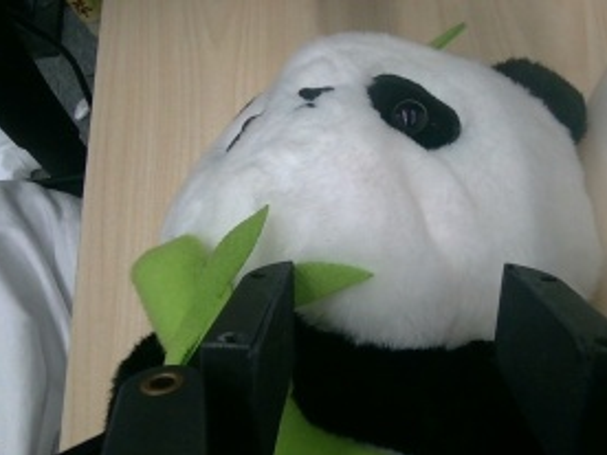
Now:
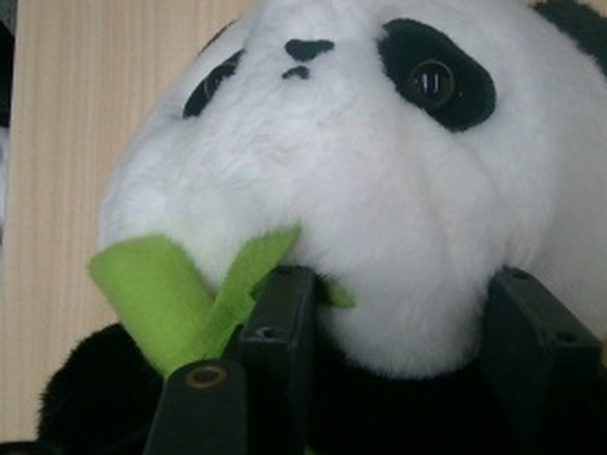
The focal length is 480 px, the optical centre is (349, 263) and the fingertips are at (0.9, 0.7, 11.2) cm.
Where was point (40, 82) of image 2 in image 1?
[109, 150]
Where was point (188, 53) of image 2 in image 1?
[226, 121]
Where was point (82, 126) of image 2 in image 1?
[142, 183]
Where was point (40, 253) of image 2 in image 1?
[105, 285]
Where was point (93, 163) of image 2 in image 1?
[149, 211]
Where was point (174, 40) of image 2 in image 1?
[216, 112]
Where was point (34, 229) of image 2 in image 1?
[101, 266]
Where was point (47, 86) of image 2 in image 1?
[114, 153]
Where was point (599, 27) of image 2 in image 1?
[547, 78]
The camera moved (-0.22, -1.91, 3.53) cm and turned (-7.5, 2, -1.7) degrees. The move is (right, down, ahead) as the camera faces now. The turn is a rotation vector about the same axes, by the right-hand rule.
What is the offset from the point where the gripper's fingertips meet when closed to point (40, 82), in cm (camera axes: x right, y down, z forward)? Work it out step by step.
Same point in image 1: (109, 150)
Lens distortion: small
Corrected for the turn = (109, 150) rotated by (7.5, -2, 1.7) degrees = (82, 70)
Parallax in x = 82 - 40 = 42 px
Pixels from centre = 82 - 349 = -267 px
Depth = (focal length × move right - pixels from centre × move ahead) / parallax = (480 × (-0.22) - (-267) × 3.53) / 42 = (-105.6 - (-942.51)) / 42 = 836.91 / 42 = 19.9 cm
Right of the camera ≈ -13.0 cm
Down from the camera ≈ -7.6 cm
From the fingertips = (right, down, depth) - fingertips = (-13.0, -7.6, 19.9) - (0.9, 0.7, 11.2) = (-13.9, -8.3, 8.7) cm
Between the fingers? no
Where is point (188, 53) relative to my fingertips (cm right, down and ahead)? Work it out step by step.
Same point in image 1: (226, 121)
Lens distortion: small
Corrected for the turn = (226, 121) rotated by (7.5, -2, 1.7) degrees = (207, 44)
Parallax in x = 207 - 188 = 19 px
Pixels from centre = 207 - 349 = -142 px
Depth = (focal length × move right - pixels from centre × move ahead) / parallax = (480 × (-0.22) - (-142) × 3.53) / 19 = (-105.6 - (-501.26)) / 19 = 395.66 / 19 = 20.8 cm
Right of the camera ≈ -7.1 cm
Down from the camera ≈ -9.2 cm
From the fingertips = (right, down, depth) - fingertips = (-7.1, -9.2, 20.8) - (0.9, 0.7, 11.2) = (-8.0, -9.9, 9.6) cm
Between the fingers? no
